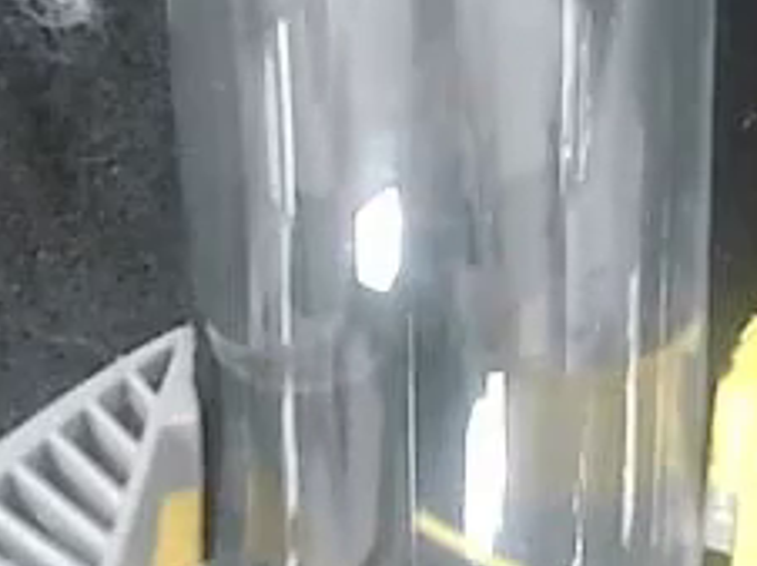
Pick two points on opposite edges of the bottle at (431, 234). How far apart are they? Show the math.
True size ~ 4.1 cm
Edges: (189, 234), (705, 234)
Size in pixels = 705 - 189 = 516 px
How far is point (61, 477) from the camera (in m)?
0.110
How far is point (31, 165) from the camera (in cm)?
14.9
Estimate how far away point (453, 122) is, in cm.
10.9
